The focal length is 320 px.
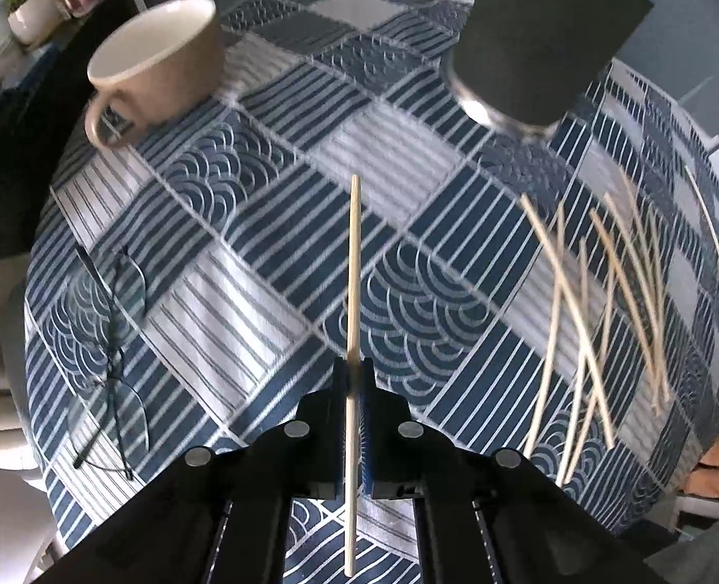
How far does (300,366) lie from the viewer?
0.156 meters

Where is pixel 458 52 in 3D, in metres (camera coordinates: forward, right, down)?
(0.187, 0.079, -0.187)

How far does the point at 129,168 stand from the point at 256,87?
0.362 feet

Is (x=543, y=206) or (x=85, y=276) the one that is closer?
(x=85, y=276)

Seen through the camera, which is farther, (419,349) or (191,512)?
(419,349)

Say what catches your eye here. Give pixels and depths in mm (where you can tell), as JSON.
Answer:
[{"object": "beige mug", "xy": [161, 57], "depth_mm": 115}, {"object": "wooden chopstick", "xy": [353, 273]}, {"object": "dark cylindrical holder", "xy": [541, 41]}, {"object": "round table", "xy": [228, 293], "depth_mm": 160}]

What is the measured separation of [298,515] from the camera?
139 mm

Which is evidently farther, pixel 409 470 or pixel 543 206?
pixel 543 206

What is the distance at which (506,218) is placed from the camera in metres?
0.186

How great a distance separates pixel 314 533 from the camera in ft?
0.450

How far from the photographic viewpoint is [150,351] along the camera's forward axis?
14.9 cm

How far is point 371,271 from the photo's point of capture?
0.170 m

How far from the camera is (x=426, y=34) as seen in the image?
0.223m

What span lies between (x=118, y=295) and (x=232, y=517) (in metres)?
0.165

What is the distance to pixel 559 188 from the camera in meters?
0.198

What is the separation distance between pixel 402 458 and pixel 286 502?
0.031 meters

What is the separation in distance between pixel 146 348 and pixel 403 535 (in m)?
0.182

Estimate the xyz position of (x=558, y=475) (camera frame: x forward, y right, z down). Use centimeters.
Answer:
(15.4, 13.4, 12.2)
